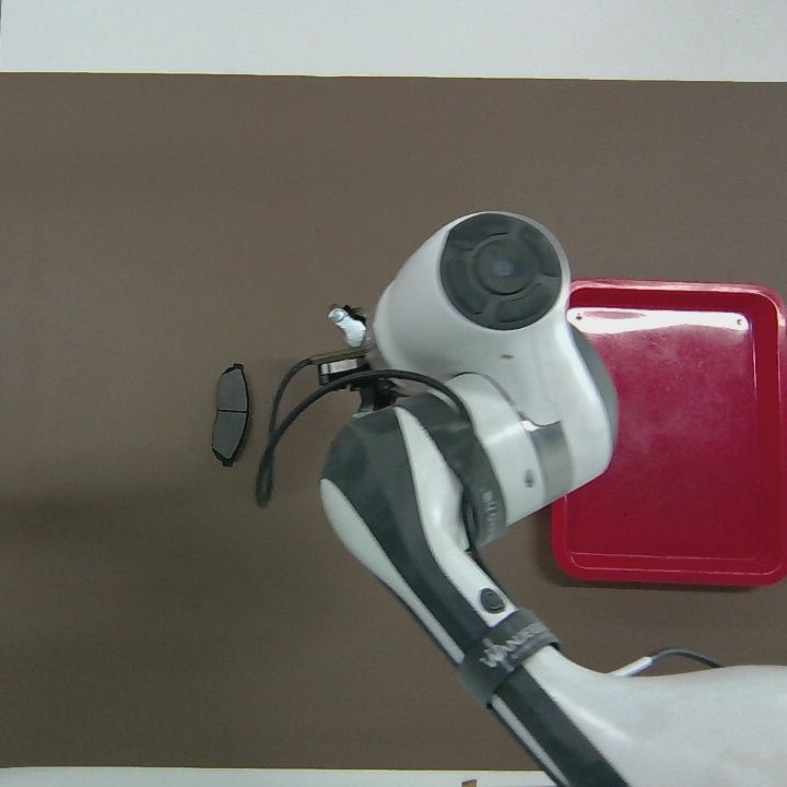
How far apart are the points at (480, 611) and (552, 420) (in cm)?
11.6
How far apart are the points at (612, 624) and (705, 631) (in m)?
0.100
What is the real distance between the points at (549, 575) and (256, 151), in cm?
59.3
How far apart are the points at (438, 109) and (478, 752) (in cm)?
73.3
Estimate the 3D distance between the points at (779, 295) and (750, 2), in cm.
37.0
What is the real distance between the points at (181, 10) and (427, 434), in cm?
73.0
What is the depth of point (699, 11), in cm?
91.5
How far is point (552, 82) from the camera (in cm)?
89.7
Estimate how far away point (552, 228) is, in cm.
87.9
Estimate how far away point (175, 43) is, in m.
0.909
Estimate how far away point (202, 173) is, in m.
0.885
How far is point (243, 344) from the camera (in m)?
0.864
